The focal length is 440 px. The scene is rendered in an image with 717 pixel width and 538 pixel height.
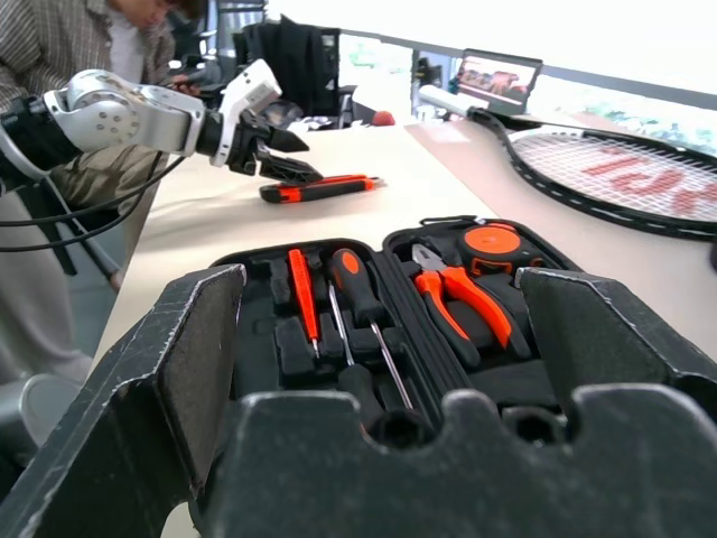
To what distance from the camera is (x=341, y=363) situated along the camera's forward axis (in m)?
0.28

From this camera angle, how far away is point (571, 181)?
1.798 ft

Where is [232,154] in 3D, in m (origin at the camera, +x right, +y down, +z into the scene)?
(-0.124, -0.116, 0.451)

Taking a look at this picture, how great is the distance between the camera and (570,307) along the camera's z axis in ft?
0.27

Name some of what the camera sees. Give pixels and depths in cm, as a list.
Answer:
- person [67, 44]: 94.6 cm
- case [370, 337]: 29.1 cm

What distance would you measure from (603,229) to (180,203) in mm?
483

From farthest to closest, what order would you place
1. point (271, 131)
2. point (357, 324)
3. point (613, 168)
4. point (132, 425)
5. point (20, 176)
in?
point (613, 168) > point (271, 131) > point (20, 176) > point (357, 324) > point (132, 425)

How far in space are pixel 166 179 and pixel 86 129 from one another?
0.709ft

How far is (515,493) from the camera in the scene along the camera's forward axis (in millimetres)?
41

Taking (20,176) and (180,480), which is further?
(20,176)

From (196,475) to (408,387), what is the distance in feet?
0.69

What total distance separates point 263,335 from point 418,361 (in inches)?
4.35

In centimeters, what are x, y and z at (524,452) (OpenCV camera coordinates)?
(1.8, 1.9, 4.5)

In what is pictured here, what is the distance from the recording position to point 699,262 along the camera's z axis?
420 millimetres

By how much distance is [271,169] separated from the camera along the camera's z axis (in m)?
0.48

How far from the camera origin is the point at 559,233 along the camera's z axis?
46.6 centimetres

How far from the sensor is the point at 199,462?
6.9cm

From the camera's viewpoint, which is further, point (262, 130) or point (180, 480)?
point (262, 130)
